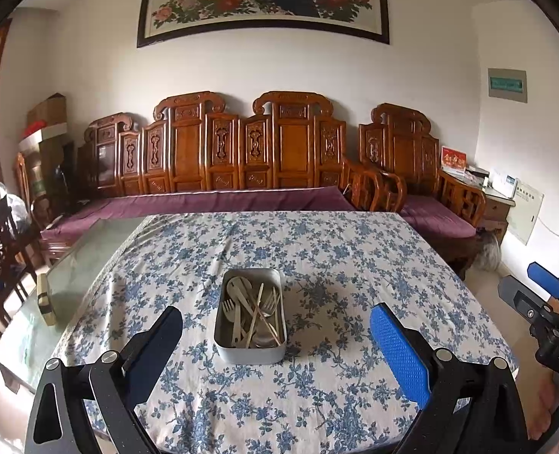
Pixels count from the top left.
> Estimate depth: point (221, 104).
Roughly 135.9 cm.
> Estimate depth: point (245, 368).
Roughly 34.6 cm.
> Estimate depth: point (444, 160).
Roughly 148.9 cm.
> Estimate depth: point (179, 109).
Roughly 134.7 cm.
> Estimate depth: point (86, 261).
Roughly 58.5 cm.
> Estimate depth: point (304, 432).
Roughly 24.3 cm.
